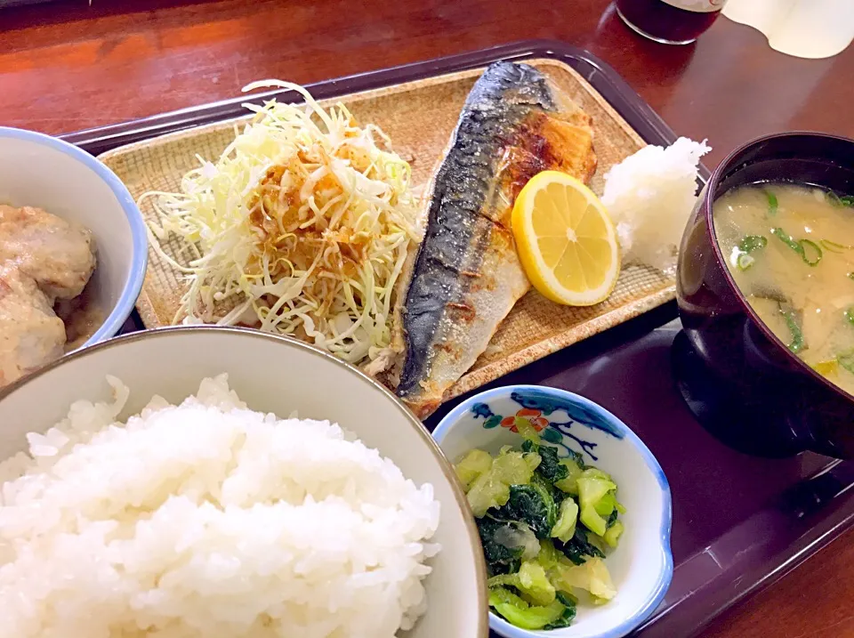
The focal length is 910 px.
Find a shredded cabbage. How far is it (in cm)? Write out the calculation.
Pixel: (294, 230)
Opposite edges: (190, 171), (393, 283)
Apparent span = √((393 − 190)² + (283 − 171)²) = 232 px
Physical span ≈ 9.6 cm
Depth = focal length × physical span ÷ apparent span = 910 × 9.6 ÷ 232 = 37.7 cm
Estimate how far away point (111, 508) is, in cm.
23.4
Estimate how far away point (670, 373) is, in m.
0.35
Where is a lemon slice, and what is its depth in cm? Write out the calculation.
Pixel: (565, 240)
Opposite edges: (536, 174), (592, 304)
Apparent span = √((592 − 536)² + (304 − 174)²) = 142 px
Physical span ≈ 5.9 cm
Depth = focal length × physical span ÷ apparent span = 910 × 5.9 ÷ 142 = 37.8 cm
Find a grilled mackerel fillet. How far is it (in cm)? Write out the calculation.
Pixel: (479, 225)
Opposite edges: (413, 409), (538, 73)
Apparent span = √((538 − 413)² + (409 − 73)²) = 358 px
Physical span ≈ 15.2 cm
Depth = focal length × physical span ÷ apparent span = 910 × 15.2 ÷ 358 = 38.6 cm
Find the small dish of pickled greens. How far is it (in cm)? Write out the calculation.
Pixel: (542, 528)
Opposite edges: (515, 422), (568, 625)
Apparent span = √((568 − 515)² + (625 − 422)²) = 210 px
Physical span ≈ 6.8 cm
Depth = focal length × physical span ÷ apparent span = 910 × 6.8 ÷ 210 = 29.5 cm
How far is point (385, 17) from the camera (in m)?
0.49
